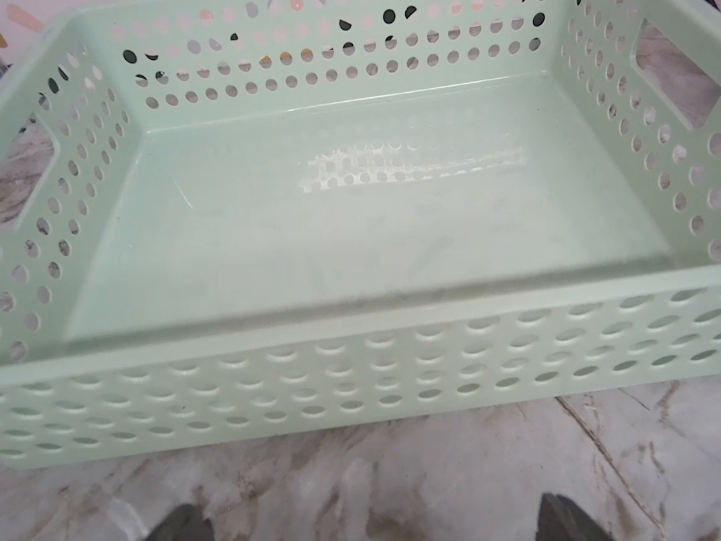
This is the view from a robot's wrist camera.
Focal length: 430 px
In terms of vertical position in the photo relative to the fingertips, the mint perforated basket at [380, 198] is further up.
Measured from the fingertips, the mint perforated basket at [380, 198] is 180 mm away.
